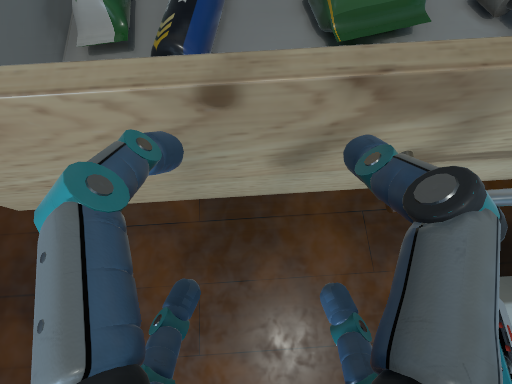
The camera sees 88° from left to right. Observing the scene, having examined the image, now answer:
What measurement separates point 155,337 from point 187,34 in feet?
0.768

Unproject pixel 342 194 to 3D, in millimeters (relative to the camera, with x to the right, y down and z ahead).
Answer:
(241, 7, 744)

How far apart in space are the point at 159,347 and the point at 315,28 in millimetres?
330

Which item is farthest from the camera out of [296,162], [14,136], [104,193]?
[296,162]

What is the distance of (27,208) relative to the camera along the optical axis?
0.264 m

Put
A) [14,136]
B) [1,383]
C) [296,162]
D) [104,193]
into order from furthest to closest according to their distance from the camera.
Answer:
[1,383], [296,162], [14,136], [104,193]

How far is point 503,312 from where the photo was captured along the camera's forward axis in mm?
536

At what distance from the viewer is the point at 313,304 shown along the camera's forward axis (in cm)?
65.8

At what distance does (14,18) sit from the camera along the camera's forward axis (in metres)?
0.231

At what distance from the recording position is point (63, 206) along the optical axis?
5.3 centimetres

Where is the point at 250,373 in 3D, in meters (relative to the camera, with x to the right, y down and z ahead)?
(-0.013, 0.418, 0.614)

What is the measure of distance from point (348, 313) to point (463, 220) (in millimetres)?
93

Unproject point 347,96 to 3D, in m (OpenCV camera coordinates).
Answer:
(0.044, -0.046, 0.128)

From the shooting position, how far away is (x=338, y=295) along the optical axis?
133mm

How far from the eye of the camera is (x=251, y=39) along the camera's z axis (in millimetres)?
296

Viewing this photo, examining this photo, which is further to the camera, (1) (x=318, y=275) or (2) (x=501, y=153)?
(1) (x=318, y=275)

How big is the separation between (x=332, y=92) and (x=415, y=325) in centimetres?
10.7

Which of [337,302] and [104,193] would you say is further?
[337,302]

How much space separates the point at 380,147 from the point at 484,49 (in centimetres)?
8.5

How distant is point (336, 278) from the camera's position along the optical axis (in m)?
0.676

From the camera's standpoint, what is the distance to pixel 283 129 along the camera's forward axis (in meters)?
0.153

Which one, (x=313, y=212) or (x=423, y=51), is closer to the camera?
(x=423, y=51)

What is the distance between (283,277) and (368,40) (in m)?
0.546
